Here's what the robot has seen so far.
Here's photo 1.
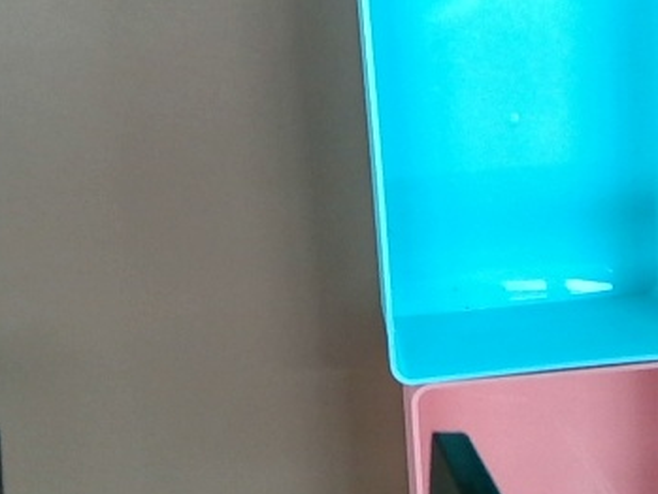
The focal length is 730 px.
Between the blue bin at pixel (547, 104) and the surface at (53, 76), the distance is 378 millimeters.
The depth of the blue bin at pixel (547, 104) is 567 millimeters.
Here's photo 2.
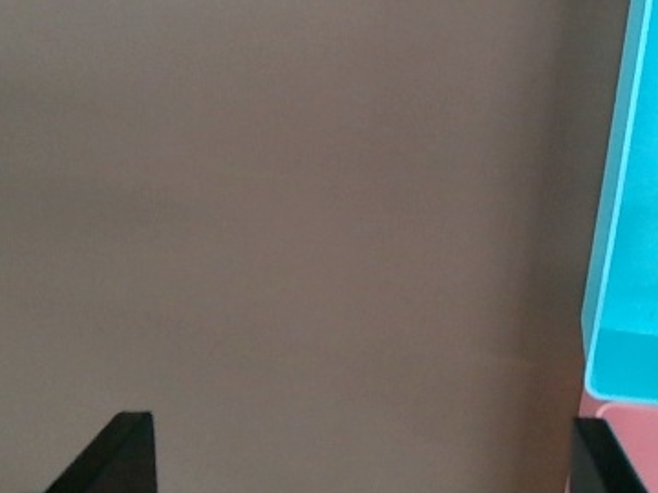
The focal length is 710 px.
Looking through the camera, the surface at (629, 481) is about 120 millimeters away.
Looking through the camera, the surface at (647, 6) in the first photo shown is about 553 millimeters away.
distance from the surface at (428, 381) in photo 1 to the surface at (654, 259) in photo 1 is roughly 235 millimeters
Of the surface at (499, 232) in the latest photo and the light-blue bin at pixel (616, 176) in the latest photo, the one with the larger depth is the surface at (499, 232) in the latest photo.
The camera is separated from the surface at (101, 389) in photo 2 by 717 millimeters.
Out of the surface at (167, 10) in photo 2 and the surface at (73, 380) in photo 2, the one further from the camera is the surface at (73, 380) in photo 2.
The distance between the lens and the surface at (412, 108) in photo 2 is 569 millimeters.
